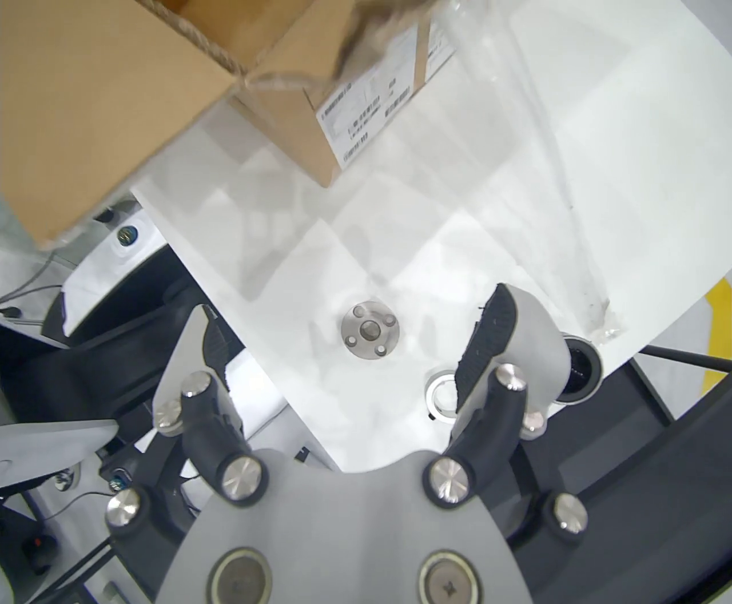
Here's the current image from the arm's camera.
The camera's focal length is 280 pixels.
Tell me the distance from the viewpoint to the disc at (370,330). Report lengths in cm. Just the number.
27.8
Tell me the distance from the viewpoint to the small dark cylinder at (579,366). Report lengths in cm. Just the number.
19.9
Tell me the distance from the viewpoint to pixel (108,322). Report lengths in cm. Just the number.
64.2
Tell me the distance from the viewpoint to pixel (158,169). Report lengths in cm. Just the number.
31.9
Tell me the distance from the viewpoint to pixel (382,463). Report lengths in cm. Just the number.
28.5
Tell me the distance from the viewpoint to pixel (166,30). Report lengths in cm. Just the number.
12.8
